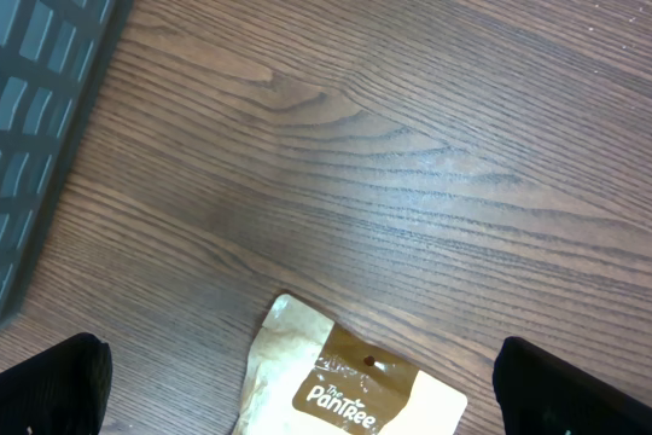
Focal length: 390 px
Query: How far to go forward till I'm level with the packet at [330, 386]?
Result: The packet at [330, 386]: 116 mm.
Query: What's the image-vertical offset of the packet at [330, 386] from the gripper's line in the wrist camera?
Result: About 144 mm down.
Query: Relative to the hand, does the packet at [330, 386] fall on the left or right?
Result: My answer: right.
